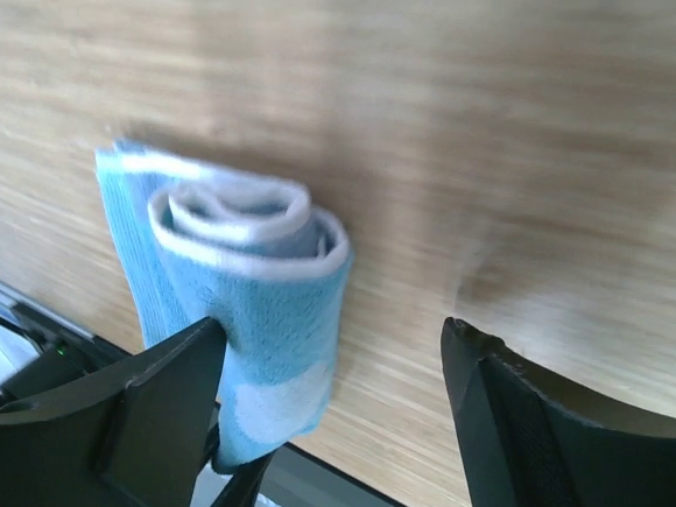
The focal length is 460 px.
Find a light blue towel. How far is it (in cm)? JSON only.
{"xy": [233, 246], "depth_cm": 13.0}
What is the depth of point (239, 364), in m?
0.154
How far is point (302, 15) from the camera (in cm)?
12.2
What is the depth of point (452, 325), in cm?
13.9
